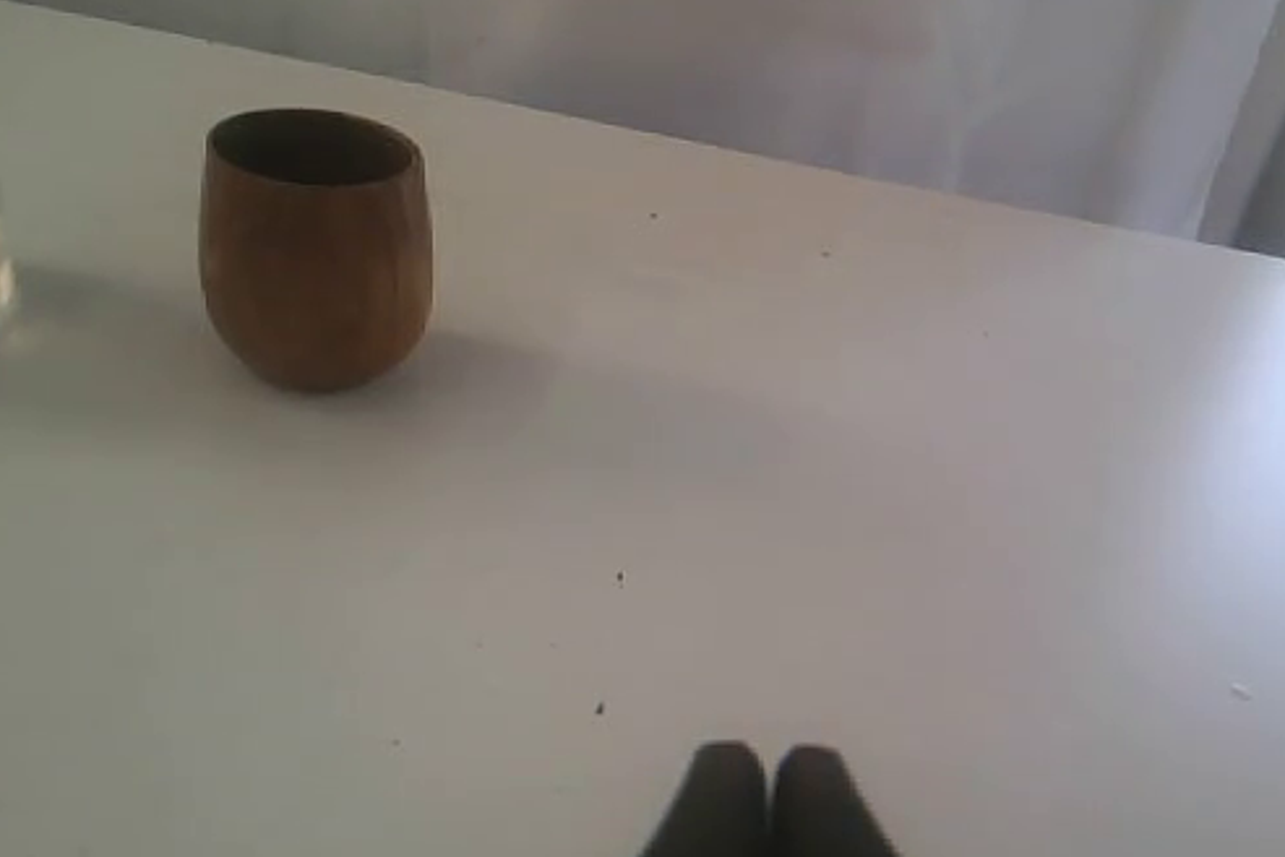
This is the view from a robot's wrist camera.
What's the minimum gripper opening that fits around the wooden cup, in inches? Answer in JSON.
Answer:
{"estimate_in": 3.0}
